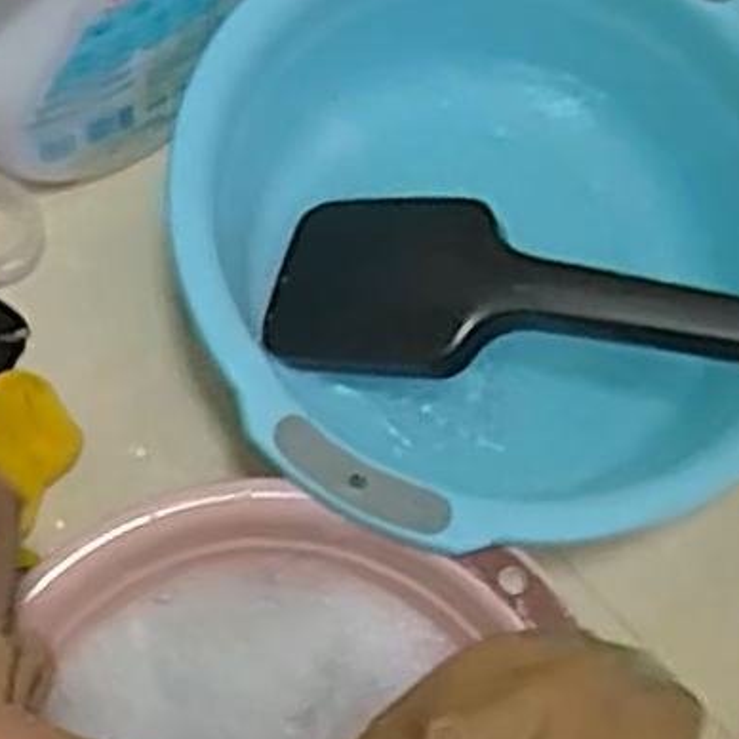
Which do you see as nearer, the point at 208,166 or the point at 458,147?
the point at 208,166

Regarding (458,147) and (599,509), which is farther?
(458,147)

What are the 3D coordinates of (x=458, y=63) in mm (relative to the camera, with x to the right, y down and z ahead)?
(46, -159, 724)

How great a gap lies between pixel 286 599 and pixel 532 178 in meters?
0.264

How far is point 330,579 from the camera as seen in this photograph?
0.638 m

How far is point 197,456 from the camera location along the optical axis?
0.697 meters

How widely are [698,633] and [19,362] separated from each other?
0.376 meters

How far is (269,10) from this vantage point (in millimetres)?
659

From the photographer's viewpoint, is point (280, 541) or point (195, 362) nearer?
point (280, 541)

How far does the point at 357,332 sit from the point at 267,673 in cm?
17.1

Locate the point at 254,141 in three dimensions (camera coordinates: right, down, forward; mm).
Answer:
(-57, -112, 677)

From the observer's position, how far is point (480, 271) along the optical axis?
0.664m

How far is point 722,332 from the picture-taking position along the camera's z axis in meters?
0.622

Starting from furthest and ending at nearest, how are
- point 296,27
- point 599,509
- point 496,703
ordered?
1. point 296,27
2. point 599,509
3. point 496,703

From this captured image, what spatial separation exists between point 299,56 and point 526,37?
0.120m

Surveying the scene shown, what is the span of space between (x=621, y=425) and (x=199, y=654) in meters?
0.248

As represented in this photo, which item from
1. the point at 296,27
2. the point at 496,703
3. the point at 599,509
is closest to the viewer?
the point at 496,703

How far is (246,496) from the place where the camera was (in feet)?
1.965

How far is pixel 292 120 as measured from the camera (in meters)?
0.693

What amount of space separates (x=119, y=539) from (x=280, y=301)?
16.5 cm

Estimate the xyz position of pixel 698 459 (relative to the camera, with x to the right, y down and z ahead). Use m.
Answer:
(0.144, 0.040, 0.613)

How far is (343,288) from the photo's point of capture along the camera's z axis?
2.242 feet

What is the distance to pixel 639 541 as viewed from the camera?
2.336 ft
